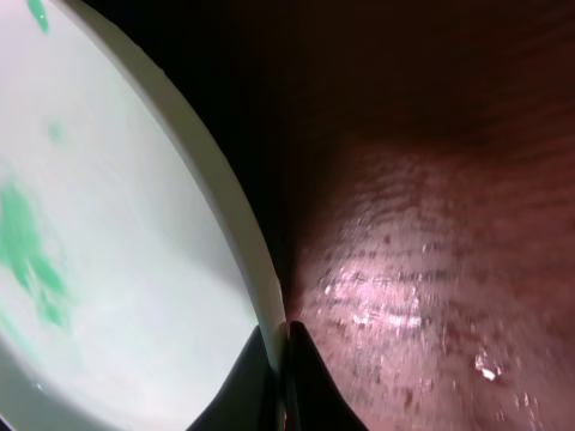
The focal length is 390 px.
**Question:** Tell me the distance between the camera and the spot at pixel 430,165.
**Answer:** Around 13.5 centimetres.

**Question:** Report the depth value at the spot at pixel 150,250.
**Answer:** Somewhere near 10.5 centimetres.

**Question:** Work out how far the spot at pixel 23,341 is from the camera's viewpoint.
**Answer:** Looks like 16.1 centimetres.

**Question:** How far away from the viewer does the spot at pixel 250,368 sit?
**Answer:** 7.2 centimetres or so.

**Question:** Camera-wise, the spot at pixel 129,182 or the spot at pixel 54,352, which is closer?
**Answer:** The spot at pixel 129,182 is nearer the lens.

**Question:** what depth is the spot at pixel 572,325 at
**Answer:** Its depth is about 13.6 centimetres.

